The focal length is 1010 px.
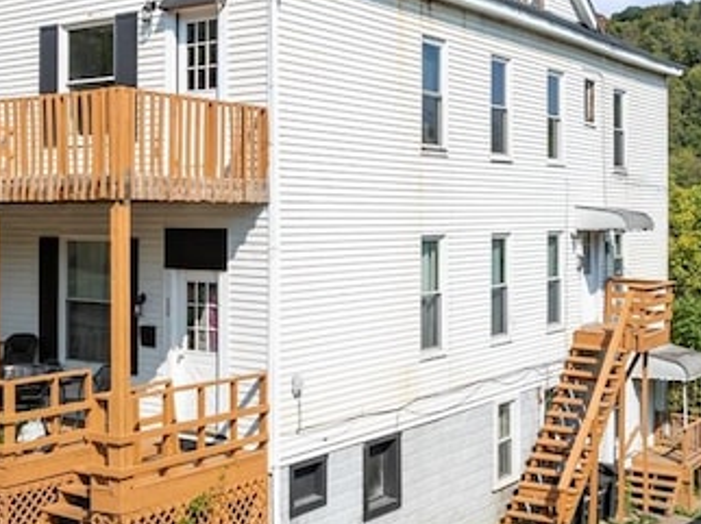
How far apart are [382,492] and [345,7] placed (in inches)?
284

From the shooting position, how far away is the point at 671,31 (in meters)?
66.8

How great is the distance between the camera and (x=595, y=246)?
2315 centimetres

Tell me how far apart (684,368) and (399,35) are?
37.2 feet

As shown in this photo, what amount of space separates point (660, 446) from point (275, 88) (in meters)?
14.4

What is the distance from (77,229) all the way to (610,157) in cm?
1325

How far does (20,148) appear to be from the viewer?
39.7 feet

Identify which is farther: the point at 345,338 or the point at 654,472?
the point at 654,472

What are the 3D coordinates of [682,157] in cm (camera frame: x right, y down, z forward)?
(1629, -519, 5248)

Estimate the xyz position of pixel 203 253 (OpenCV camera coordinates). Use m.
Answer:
(-1.99, -0.12, 13.51)

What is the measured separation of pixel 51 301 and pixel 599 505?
1160 cm

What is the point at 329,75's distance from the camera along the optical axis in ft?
45.6

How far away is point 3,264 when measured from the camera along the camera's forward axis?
16.0 m

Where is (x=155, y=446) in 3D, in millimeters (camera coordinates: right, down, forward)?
(-2507, 2385, 12761)

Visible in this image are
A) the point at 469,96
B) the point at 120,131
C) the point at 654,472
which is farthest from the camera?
the point at 654,472

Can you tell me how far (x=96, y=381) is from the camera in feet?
47.4

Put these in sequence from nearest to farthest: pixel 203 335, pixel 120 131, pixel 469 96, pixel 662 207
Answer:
1. pixel 120 131
2. pixel 203 335
3. pixel 469 96
4. pixel 662 207

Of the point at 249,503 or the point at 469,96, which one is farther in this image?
the point at 469,96

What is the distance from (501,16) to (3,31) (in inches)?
336

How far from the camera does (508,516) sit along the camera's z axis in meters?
18.9

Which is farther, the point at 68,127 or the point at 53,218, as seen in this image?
the point at 53,218

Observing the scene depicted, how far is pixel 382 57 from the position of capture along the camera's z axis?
49.6 ft

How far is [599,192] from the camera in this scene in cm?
2313
